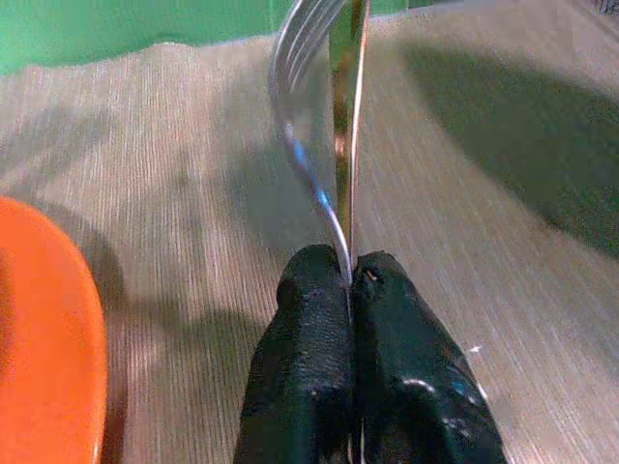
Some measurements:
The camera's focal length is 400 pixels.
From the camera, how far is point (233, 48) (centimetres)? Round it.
23 centimetres
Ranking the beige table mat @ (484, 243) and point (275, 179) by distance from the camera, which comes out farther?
Point (275, 179)
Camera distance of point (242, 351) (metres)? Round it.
0.13 metres
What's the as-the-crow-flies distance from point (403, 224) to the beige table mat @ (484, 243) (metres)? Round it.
0.03 metres
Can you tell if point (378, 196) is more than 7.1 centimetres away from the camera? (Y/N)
Y
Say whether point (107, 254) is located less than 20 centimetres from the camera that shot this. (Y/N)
Y
